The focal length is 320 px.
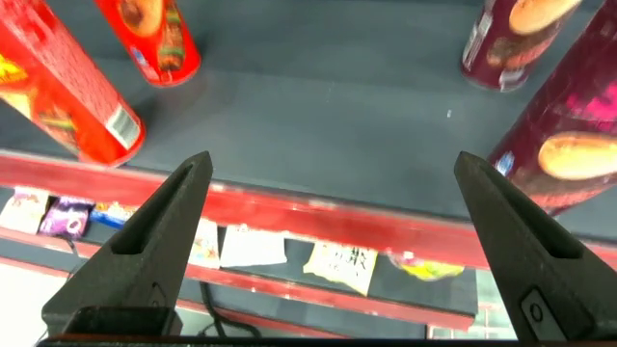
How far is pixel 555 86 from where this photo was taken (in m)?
0.167

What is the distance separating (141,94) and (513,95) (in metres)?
0.382

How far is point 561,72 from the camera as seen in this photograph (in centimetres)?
16.3

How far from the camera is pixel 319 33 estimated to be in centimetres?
38.2

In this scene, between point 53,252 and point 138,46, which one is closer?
point 138,46

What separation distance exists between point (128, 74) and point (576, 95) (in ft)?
1.326

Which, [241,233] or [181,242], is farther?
[241,233]

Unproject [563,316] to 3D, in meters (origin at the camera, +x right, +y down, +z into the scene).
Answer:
(0.055, 0.030, 0.068)

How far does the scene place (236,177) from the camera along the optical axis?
0.923 feet

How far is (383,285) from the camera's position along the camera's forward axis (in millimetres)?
614

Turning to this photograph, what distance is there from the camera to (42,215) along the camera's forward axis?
0.740 meters

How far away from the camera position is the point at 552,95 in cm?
17.0

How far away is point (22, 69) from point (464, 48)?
388 millimetres

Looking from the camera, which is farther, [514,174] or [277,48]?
[277,48]

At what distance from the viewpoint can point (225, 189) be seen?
27.7 cm

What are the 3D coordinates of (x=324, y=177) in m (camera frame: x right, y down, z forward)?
(0.016, 0.003, 0.275)

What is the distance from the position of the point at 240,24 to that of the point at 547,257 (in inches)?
16.26
